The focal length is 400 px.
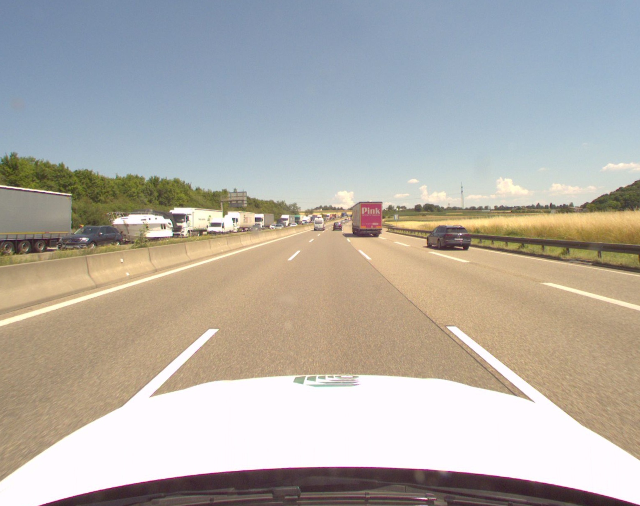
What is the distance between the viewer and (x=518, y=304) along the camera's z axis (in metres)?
7.71

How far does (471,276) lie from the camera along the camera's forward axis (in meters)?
11.7

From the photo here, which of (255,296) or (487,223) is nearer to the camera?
(255,296)

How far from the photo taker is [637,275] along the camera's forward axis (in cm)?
1162

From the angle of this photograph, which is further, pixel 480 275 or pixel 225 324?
pixel 480 275

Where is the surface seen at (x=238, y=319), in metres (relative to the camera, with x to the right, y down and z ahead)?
(-1.34, 1.06, 6.68)

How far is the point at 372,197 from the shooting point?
43851mm

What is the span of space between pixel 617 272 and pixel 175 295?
1297cm

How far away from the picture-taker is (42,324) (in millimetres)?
6339

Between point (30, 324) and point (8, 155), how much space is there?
64.3 meters

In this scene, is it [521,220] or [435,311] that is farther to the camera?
[521,220]

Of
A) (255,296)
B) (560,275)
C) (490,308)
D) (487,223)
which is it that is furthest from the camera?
(487,223)

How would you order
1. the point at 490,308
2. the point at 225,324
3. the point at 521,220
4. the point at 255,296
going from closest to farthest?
1. the point at 225,324
2. the point at 490,308
3. the point at 255,296
4. the point at 521,220

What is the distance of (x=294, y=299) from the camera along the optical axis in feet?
27.1

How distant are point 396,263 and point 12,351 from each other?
12819mm

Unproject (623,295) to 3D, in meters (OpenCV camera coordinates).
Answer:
(6.41, 0.86, 8.54)

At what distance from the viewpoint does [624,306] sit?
7333 mm

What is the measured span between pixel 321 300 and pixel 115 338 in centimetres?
384

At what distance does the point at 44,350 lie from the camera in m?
5.07

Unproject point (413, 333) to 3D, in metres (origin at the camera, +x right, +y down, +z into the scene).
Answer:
(1.31, 1.10, 5.69)

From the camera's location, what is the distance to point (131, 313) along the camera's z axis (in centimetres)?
726

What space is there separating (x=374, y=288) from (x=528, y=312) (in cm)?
354

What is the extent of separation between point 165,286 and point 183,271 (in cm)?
335
